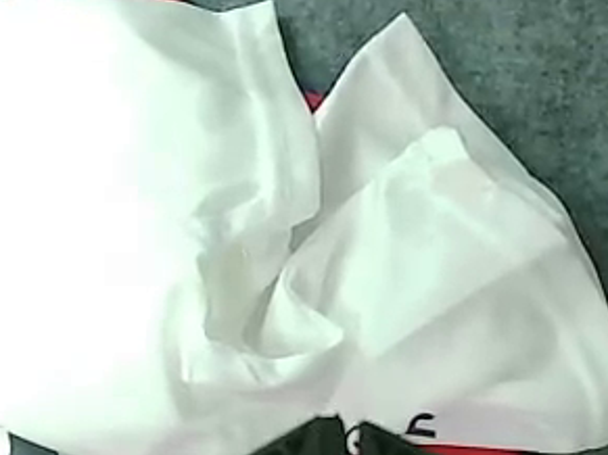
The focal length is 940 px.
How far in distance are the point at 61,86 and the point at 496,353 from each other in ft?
0.512

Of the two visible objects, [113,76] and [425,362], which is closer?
[425,362]

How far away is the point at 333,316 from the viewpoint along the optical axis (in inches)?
10.63

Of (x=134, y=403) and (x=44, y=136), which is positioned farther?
(x=44, y=136)

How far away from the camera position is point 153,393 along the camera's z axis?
262 millimetres

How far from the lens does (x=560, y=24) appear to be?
0.322 metres

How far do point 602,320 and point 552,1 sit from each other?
0.118 m

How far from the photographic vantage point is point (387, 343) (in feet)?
0.869

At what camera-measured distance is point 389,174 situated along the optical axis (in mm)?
285

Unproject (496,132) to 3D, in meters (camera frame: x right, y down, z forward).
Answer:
(0.065, -0.032, 0.317)

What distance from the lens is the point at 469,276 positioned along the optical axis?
264mm

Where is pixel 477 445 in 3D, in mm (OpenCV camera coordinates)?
(52, 66, 277)

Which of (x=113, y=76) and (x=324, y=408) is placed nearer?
(x=324, y=408)

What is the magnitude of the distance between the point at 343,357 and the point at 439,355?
2.8cm

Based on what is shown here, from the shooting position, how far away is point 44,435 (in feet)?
0.910

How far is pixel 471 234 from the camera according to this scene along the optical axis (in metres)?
0.267

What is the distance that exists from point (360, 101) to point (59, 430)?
0.133 m

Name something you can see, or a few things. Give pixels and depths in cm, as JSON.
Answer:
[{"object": "white shirt", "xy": [260, 268], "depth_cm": 27.2}]
